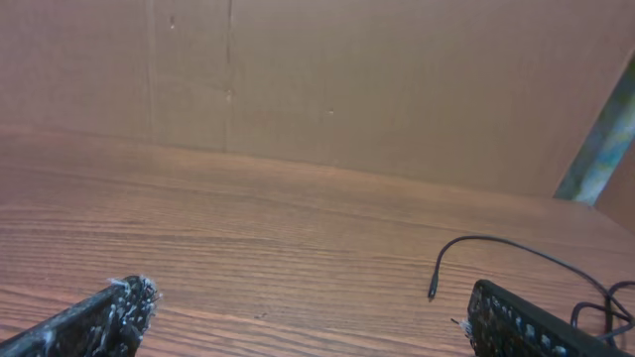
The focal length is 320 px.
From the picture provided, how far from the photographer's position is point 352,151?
0.63 meters

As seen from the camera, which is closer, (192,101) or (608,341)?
(608,341)

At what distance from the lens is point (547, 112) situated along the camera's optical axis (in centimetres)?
57.6

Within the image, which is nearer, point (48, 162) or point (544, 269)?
point (544, 269)

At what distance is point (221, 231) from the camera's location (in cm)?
41.0

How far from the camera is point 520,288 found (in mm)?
385

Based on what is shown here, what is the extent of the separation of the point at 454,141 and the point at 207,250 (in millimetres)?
479

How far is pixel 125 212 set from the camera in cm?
41.8

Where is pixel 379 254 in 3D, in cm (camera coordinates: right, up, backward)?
(8.2, -9.8, -40.9)

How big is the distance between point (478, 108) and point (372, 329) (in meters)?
0.46

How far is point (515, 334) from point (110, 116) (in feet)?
2.37

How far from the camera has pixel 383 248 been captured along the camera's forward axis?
16.57 inches

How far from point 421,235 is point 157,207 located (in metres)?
0.37

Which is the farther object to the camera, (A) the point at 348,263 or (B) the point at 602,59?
(B) the point at 602,59

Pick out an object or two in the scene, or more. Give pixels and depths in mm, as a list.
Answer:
- pale green strip [600, 140]: 592 mm
- brown wall [347, 69]: 564 mm

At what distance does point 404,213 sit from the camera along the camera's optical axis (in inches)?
20.16

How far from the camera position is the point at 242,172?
1.872 feet

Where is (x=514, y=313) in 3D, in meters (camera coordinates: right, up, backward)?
(0.047, -0.032, -0.074)
